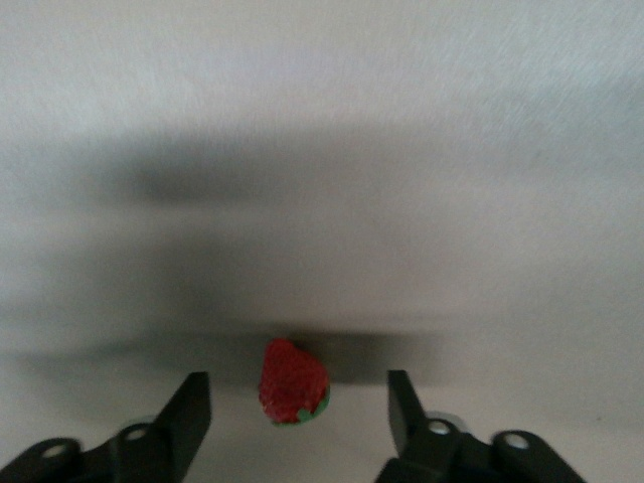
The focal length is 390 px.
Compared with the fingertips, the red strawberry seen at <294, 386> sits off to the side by 2mm to the left.
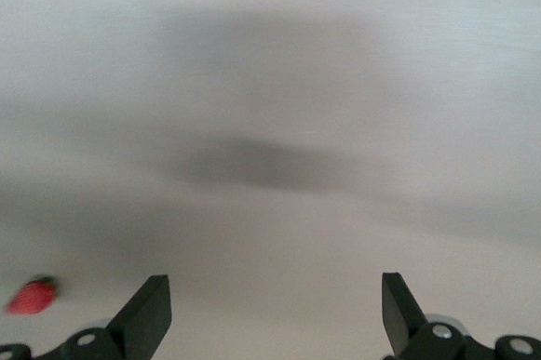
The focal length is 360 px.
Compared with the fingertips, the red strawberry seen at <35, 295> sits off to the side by 237mm to the left.
